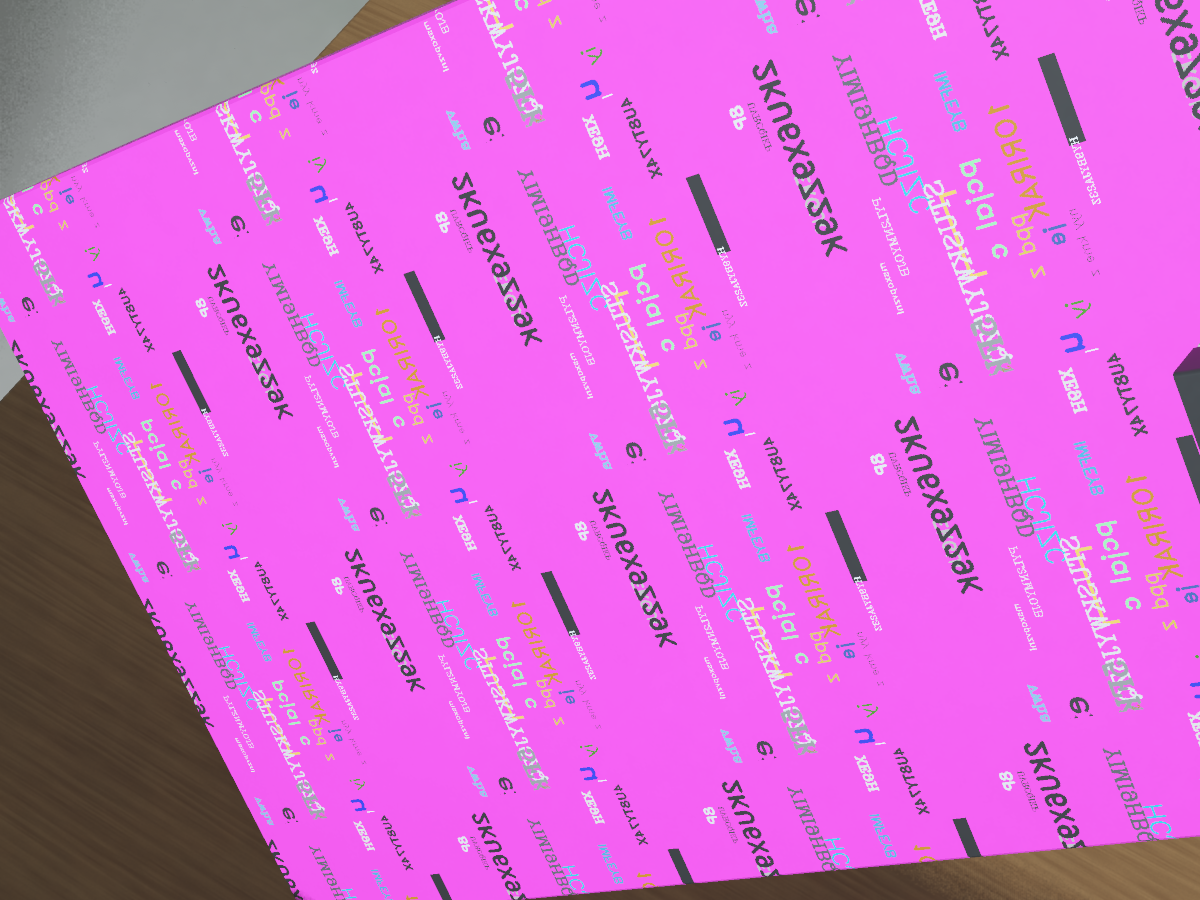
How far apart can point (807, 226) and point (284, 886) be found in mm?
364

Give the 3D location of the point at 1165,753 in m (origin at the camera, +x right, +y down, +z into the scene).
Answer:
(0.100, 0.054, 0.349)

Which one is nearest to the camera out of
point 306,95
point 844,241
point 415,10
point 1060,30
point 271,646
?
point 1060,30

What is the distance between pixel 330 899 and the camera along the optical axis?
1.549 ft

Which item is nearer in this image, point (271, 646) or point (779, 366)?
point (779, 366)

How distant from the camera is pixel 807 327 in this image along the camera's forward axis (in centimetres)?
34.6

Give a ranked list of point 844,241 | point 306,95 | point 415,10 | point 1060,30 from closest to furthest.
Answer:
1. point 1060,30
2. point 844,241
3. point 306,95
4. point 415,10

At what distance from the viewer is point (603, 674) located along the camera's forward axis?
0.402 m

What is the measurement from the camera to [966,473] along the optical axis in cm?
34.3

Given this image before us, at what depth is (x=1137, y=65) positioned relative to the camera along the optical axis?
30.0 centimetres

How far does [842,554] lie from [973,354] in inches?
1.95

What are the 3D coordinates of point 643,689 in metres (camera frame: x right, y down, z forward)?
(0.009, 0.049, 0.399)

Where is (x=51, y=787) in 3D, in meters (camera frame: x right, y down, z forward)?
(-0.179, 0.110, 0.641)

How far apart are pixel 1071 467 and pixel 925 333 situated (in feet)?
0.110

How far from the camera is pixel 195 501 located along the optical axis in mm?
436

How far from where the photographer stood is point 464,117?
0.361m

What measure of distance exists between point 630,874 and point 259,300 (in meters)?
0.145

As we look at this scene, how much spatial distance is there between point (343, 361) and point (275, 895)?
28.1cm

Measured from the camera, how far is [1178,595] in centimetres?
33.4

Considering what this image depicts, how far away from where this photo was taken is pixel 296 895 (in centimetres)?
47.7

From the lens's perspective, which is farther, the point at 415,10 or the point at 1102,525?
the point at 415,10
